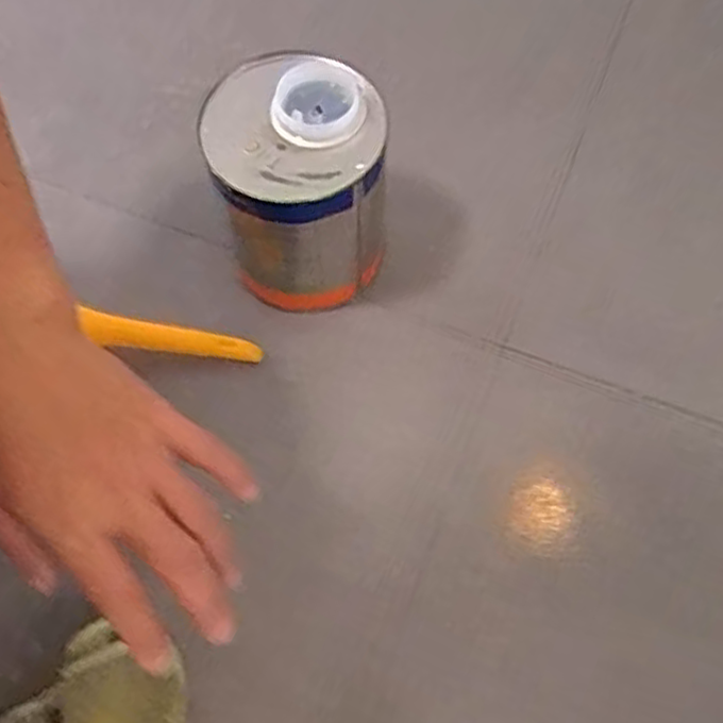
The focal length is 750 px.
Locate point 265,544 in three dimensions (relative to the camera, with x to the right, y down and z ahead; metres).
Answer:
(-0.056, 0.106, 0.435)

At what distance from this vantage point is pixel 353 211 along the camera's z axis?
1.325 feet

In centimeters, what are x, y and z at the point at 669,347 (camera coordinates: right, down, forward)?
(19.0, -0.9, 46.6)

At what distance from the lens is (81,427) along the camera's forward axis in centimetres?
29.0

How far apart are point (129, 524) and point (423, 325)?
25.3 centimetres

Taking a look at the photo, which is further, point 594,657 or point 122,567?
point 594,657

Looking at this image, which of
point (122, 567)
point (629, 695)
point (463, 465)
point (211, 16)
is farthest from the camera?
point (211, 16)

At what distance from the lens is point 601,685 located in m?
0.407

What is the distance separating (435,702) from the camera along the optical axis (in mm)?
405

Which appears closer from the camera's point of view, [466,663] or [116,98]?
[466,663]

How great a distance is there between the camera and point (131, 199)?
0.527 metres

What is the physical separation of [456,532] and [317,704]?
12.2 centimetres

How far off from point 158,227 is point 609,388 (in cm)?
31.6

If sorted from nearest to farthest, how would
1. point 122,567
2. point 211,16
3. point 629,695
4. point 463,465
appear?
1. point 122,567
2. point 629,695
3. point 463,465
4. point 211,16

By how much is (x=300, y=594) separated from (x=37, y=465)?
0.628 feet

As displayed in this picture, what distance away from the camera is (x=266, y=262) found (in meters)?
0.459

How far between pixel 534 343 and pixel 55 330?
0.973ft

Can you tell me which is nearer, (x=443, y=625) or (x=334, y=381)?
(x=443, y=625)

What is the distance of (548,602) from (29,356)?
304 millimetres

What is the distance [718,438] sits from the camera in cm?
45.8

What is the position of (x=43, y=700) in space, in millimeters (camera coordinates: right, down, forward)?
(-161, 171, 382)

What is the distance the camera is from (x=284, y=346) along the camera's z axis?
490 millimetres

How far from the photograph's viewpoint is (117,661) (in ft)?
1.243
